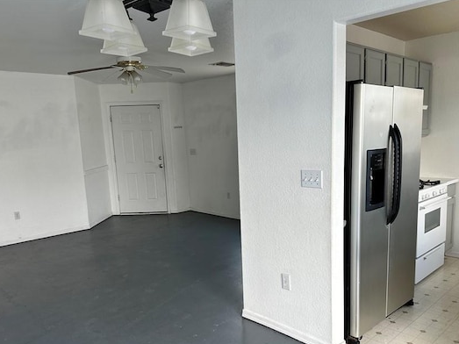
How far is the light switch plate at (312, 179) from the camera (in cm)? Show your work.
Edge pixels: (300, 179), (322, 179)
Physical size ≈ 13.7 cm
Size in the image = 322 − 300 = 22 px
Focal length ≈ 400 px
Distance from the camera = focal length × physical size ÷ size in the image = 400 × 13.7 ÷ 22 = 249.1 cm
